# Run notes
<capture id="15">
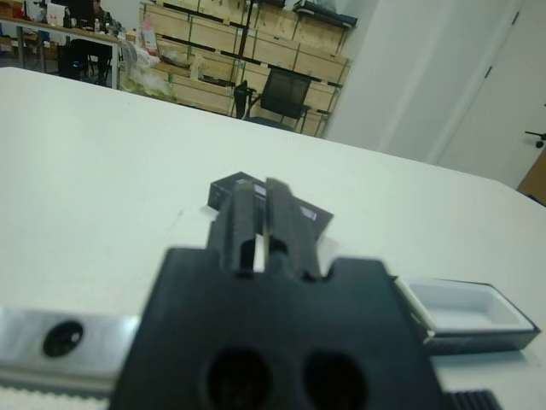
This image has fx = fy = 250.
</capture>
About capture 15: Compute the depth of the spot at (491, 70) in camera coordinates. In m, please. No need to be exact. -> 2.2
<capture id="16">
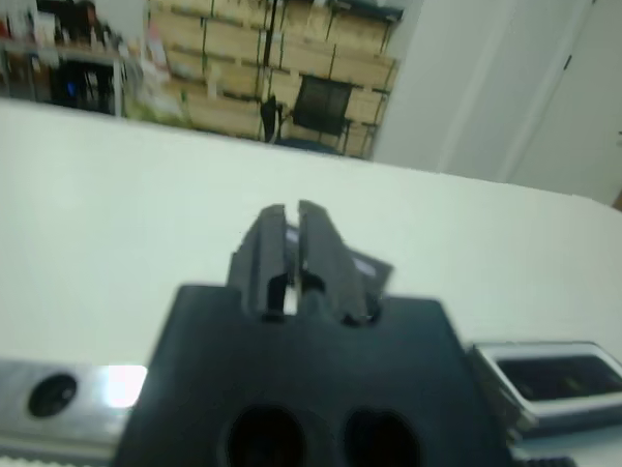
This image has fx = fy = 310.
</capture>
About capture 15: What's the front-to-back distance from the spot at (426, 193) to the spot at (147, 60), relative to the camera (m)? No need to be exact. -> 1.6
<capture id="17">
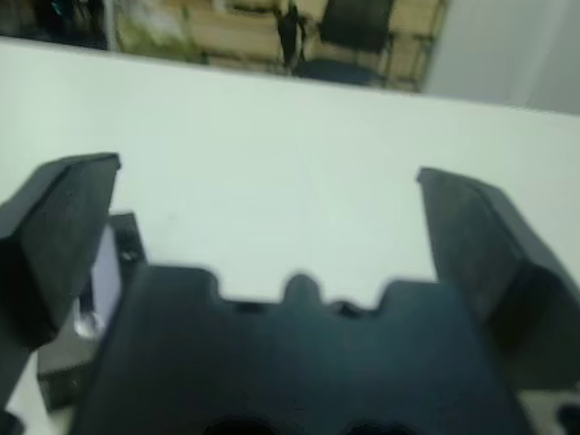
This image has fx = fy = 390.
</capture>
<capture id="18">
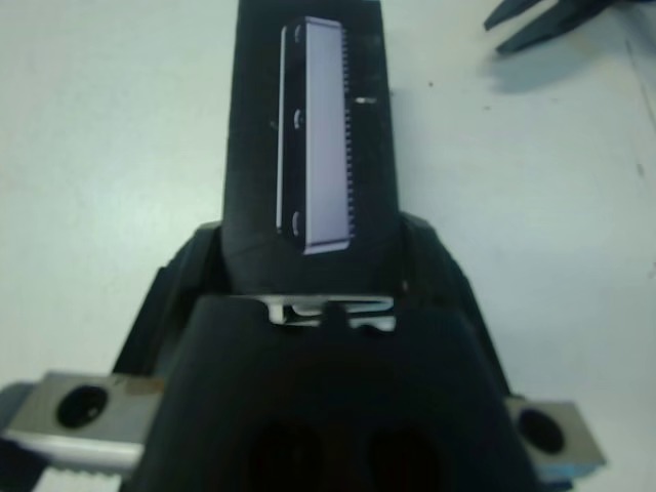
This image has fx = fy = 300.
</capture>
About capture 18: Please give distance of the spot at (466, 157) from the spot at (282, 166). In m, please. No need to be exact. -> 0.1
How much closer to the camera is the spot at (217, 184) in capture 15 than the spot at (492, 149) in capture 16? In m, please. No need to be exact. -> 2.3
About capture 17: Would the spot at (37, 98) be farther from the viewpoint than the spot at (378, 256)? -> yes
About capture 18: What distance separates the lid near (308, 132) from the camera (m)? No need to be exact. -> 0.1
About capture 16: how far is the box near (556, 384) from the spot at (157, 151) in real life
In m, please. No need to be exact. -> 0.5
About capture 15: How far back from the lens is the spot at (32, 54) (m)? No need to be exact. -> 3.0
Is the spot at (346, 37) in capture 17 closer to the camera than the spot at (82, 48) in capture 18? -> no
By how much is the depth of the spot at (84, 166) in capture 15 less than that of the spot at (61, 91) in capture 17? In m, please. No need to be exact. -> 0.2
